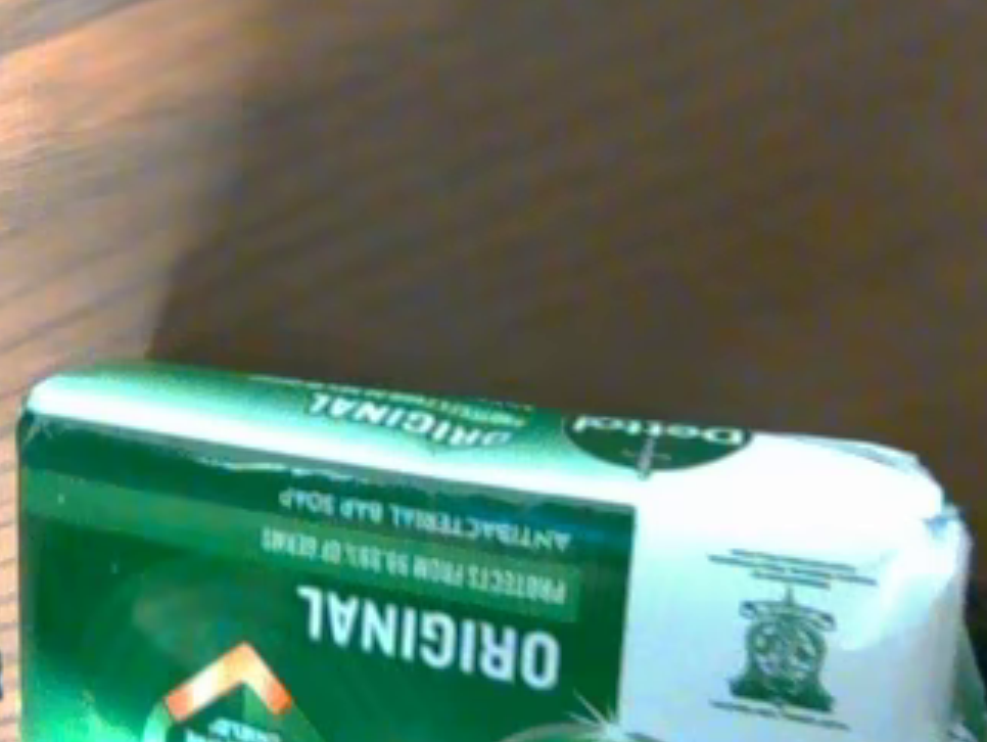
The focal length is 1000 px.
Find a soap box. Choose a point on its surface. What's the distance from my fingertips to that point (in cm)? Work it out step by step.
Where the fingertips would meet: at (427, 652), depth ≈ 9.5 cm
Soap box: at (421, 617), depth ≈ 8.1 cm
Forward = object depth - fingertip depth = 8.1 - 9.5 = -1.4 cm
Right of the fingertips ≈ 0.0 cm
Down from the fingertips ≈ -0.8 cm
Straight-line distance = √(forward² + right² + down²) = √((-1.4)² + 0.0² + (-0.8)²) = 1.6 cm
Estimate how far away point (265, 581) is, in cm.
8.5
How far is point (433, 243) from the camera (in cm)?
11.1
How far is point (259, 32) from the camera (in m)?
0.116
